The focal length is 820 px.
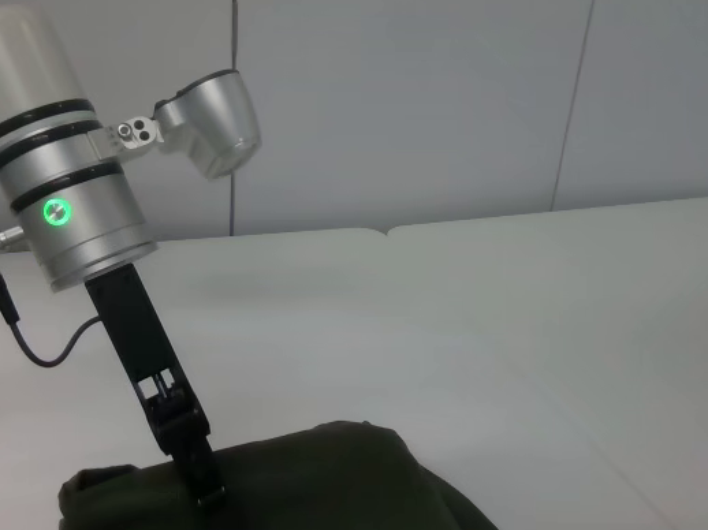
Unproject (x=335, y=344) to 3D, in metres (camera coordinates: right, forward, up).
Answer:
(-0.014, 0.649, -0.063)

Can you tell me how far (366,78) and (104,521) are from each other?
19.92 inches

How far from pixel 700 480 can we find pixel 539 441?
0.10 m

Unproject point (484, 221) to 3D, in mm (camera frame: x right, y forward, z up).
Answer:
(143, 900, 47)

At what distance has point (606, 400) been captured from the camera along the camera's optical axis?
23.84 inches

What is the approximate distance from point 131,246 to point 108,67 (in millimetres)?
402

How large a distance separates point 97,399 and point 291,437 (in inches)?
5.60

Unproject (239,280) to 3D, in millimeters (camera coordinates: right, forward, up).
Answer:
(-101, 736, -14)

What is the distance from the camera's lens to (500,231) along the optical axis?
0.88m

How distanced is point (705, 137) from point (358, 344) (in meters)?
0.57

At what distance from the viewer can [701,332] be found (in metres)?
0.71

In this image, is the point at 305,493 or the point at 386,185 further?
the point at 386,185

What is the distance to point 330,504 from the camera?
0.47 metres

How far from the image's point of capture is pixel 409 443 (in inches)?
21.36

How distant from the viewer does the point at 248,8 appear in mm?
742

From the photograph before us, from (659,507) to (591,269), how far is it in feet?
1.11

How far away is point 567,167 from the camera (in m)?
0.94

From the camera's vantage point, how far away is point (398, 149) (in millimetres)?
858

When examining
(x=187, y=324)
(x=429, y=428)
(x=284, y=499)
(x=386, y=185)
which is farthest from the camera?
(x=386, y=185)

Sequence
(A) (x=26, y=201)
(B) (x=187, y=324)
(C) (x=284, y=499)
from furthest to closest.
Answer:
(B) (x=187, y=324), (C) (x=284, y=499), (A) (x=26, y=201)

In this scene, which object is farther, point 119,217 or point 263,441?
point 263,441

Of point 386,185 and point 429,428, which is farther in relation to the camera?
point 386,185

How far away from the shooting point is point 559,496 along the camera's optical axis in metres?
0.51
